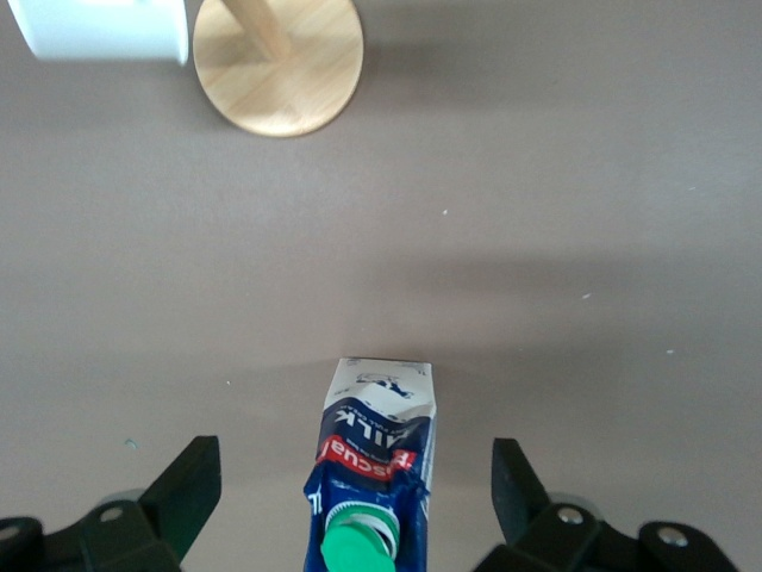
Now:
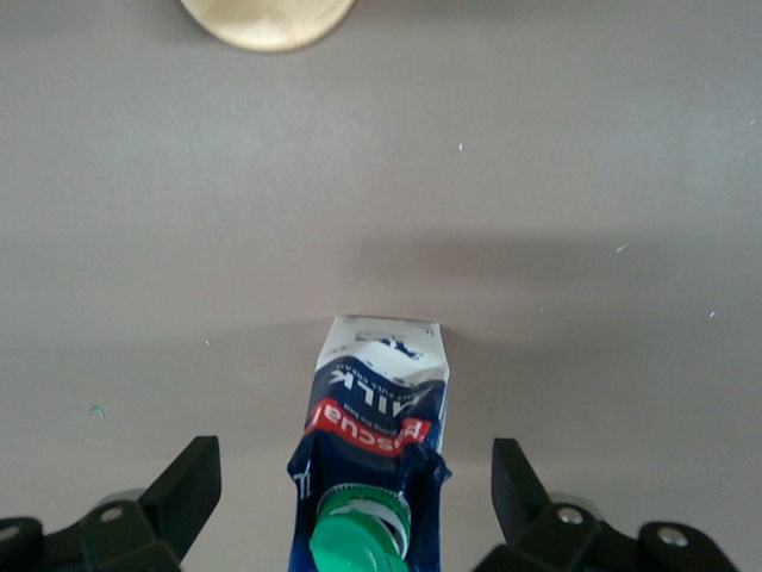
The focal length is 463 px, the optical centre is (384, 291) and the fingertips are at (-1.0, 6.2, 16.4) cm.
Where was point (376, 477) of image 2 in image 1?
[372, 497]
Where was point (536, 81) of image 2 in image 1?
[508, 156]
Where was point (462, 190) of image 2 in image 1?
[448, 246]
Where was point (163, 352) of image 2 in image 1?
[190, 391]
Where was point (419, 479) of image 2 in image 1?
[405, 498]
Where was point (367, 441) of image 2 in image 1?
[365, 468]
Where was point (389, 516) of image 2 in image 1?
[382, 527]
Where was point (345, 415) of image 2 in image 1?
[348, 448]
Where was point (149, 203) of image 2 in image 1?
[178, 262]
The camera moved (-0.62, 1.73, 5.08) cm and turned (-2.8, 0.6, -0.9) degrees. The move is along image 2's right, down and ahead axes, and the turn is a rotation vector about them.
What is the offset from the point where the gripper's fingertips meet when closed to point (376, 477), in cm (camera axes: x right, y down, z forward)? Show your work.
In image 1: (372, 497)
Lens distortion: small, but the shift is too small to rely on once the turn is undone
Depth by eye ~ 15.4 cm
Right of the camera = (x - centre x) * depth / focal length = (376 - 384) * 15.4 / 463 = -0.3 cm
Down from the camera = (y - centre y) * depth / focal length = (477 - 291) * 15.4 / 463 = 6.2 cm
Offset = (right, down, depth) - fingertips = (-0.3, 6.2, 15.4) - (-1.0, 6.2, 16.4) = (0.7, 0.0, -1.0) cm
Would closing now pinch that exact spot? yes
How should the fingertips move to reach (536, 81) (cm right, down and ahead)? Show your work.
In image 1: (508, 156)
Lens distortion: small
Corrected for the turn = (508, 156) rotated by (2.8, -0.6, 0.9) degrees = (507, 133)
Disparity in y = 133 - 81 = 52 px
Pixels from centre = 133 - 291 = -158 px
Depth = (focal length * move down - pixels from centre * move ahead) / disparity = (463 * 1.73 - (-158) * 5.08) / 52 = (800.99 - (-802.64)) / 52 = 1603.63 / 52 = 30.8 cm
Right of the camera ~ 10.2 cm
Down from the camera ~ -14.1 cm
Offset = (right, down, depth) - fingertips = (10.2, -14.1, 30.8) - (-1.0, 6.2, 16.4) = (11.2, -20.3, 14.4) cm
Would closing now pinch that exact spot? no
